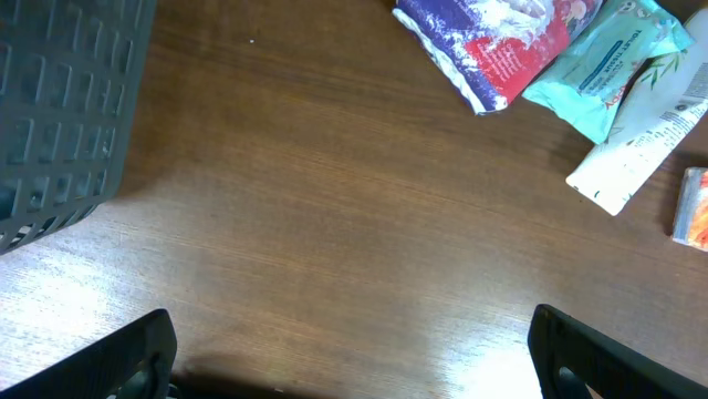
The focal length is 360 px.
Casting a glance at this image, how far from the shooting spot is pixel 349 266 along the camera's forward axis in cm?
36.5

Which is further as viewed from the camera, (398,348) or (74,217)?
(398,348)

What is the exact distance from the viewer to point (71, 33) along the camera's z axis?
8.87 inches

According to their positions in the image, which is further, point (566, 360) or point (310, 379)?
point (310, 379)

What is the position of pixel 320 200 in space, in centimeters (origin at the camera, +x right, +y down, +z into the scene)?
(-3.4, 0.0, 35.7)

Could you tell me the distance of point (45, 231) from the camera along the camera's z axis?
0.260 m

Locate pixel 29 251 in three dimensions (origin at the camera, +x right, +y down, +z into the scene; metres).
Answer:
(-0.323, 0.050, 0.353)

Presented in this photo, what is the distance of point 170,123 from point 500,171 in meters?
0.326

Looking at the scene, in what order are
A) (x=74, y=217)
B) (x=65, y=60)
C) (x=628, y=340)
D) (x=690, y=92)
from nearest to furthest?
(x=65, y=60)
(x=74, y=217)
(x=690, y=92)
(x=628, y=340)

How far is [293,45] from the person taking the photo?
0.339m

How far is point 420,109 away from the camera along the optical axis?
349mm

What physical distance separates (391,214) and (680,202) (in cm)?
29.4

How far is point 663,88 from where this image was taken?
1.052 feet

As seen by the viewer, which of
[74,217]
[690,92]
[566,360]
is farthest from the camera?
[690,92]

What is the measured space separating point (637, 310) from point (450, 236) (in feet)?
0.726

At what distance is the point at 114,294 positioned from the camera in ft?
1.183

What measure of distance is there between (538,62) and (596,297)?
0.254 metres

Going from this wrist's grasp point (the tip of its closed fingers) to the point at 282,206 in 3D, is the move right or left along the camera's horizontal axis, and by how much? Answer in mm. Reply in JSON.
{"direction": "left", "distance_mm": 71}

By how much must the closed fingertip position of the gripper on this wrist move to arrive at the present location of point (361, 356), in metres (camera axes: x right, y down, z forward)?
(0.008, 0.130, 0.280)

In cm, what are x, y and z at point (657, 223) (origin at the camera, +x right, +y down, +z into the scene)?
(31.5, 2.4, 37.0)

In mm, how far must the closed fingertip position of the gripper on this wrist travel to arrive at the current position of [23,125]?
235

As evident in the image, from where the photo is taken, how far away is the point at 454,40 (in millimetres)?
291

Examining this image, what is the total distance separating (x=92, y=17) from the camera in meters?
0.239

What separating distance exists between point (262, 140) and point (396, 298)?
20.8 cm

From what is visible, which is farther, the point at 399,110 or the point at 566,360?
the point at 399,110

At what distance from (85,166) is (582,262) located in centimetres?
46.8

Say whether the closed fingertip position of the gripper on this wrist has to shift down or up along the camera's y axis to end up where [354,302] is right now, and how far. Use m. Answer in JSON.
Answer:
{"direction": "down", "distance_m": 0.071}
